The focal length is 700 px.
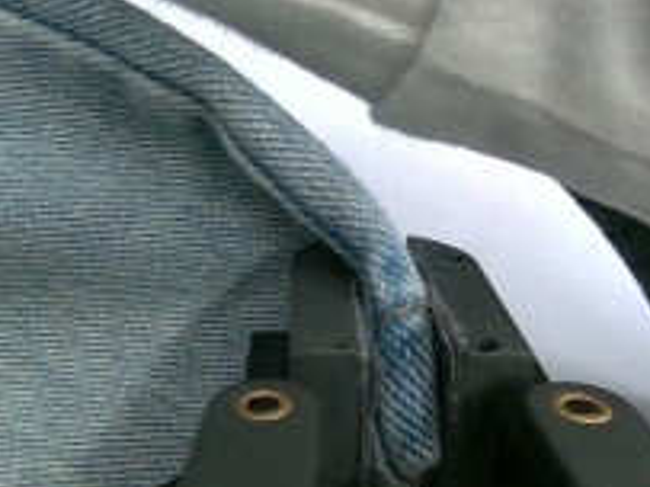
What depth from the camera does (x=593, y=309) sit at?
0.710ft

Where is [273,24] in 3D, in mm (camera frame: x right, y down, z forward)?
(-8, -33, 105)

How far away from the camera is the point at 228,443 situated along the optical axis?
65 millimetres

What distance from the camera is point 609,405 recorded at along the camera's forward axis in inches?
2.84

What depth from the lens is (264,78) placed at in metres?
0.218

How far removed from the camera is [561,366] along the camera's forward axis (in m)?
0.197

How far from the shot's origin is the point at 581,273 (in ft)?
0.733

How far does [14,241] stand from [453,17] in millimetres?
77

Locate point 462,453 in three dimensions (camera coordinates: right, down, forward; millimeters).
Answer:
(16, 24, 79)

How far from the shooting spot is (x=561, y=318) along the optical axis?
0.209 m

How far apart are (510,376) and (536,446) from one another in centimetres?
1.3

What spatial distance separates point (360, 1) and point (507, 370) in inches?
2.21

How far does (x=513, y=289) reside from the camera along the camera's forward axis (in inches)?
8.22
